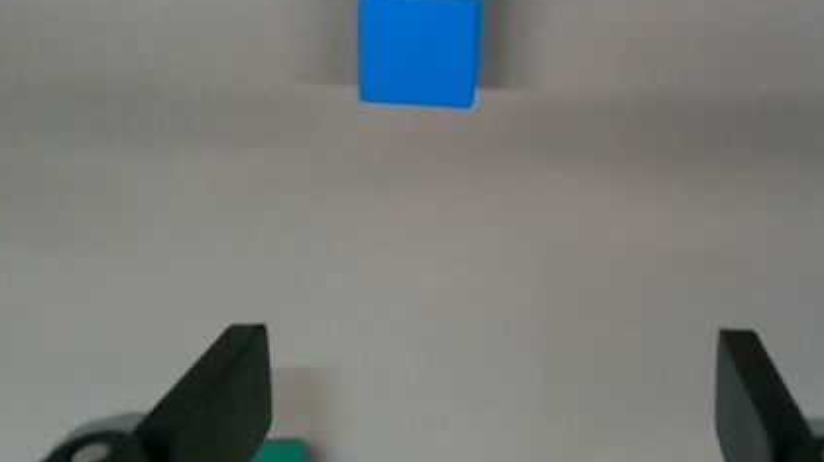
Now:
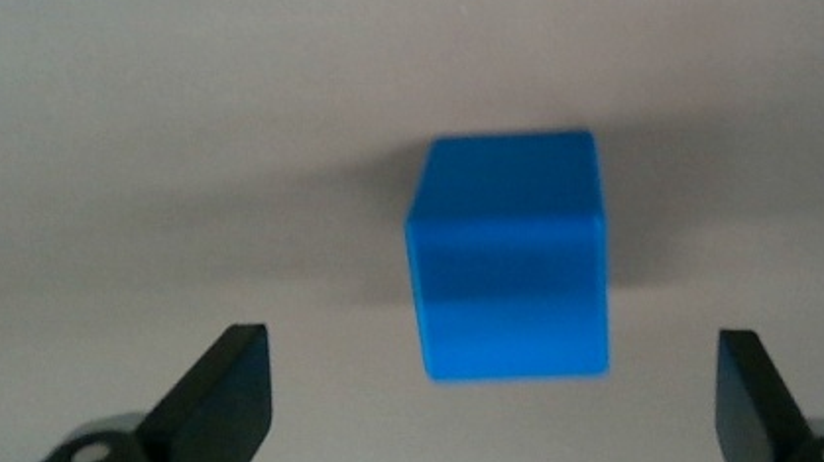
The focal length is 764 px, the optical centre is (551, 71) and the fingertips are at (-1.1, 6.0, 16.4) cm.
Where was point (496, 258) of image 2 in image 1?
[413, 18]
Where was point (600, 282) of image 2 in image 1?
[473, 43]
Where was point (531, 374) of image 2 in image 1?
[425, 102]
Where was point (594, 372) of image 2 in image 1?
[463, 106]
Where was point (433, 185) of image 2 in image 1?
out of view
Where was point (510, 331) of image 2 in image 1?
[415, 69]
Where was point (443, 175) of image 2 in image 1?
out of view
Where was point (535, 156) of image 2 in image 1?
out of view
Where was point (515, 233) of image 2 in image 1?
[426, 3]
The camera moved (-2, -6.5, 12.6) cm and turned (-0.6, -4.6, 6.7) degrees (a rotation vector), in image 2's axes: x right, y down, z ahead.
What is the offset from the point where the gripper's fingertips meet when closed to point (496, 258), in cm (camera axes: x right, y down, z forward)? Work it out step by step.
Match in image 1: (413, 18)
Lens distortion: small
With the camera's turn undone = (413, 18) rotated by (0.6, 4.6, -6.7) degrees = (470, 23)
Disparity in y = 23 - 258 = -235 px
Pixels from centre = 23 - 71 = -48 px
Depth = (focal length * move down - pixels from centre * move ahead) / disparity = (764 * (-6.5) - (-48) * 12.6) / (-235) = (-4966 - (-604.8)) / (-235) = -4361.2 / (-235) = 18.6 cm
Right of the camera = (x - centre x) * depth / focal length = (496 - 551) * 18.6 / 764 = -1.3 cm
Down from the camera = (y - centre y) * depth / focal length = (258 - 71) * 18.6 / 764 = 4.6 cm
From the fingertips = (right, down, depth) - fingertips = (-1.3, 4.6, 18.6) - (-1.1, 6.0, 16.4) = (-0.2, -1.4, 2.2) cm
Would the fingertips close on that exact spot? no
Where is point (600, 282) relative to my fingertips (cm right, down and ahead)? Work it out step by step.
Match in image 1: (473, 43)
Lens distortion: small
With the camera's turn undone = (473, 43) rotated by (0.6, 4.6, -6.7) degrees = (531, 41)
Disparity in y = 41 - 282 = -241 px
Pixels from centre = 41 - 71 = -30 px
Depth = (focal length * move down - pixels from centre * move ahead) / disparity = (764 * (-6.5) - (-30) * 12.6) / (-241) = (-4966 - (-378)) / (-241) = -4588 / (-241) = 19.0 cm
Right of the camera = (x - centre x) * depth / focal length = (600 - 551) * 19.0 / 764 = 1.2 cm
Down from the camera = (y - centre y) * depth / focal length = (282 - 71) * 19.0 / 764 = 5.2 cm
From the fingertips = (right, down, depth) - fingertips = (1.2, 5.2, 19.0) - (-1.1, 6.0, 16.4) = (2.3, -0.8, 2.6) cm
Would the fingertips close on that exact spot? no
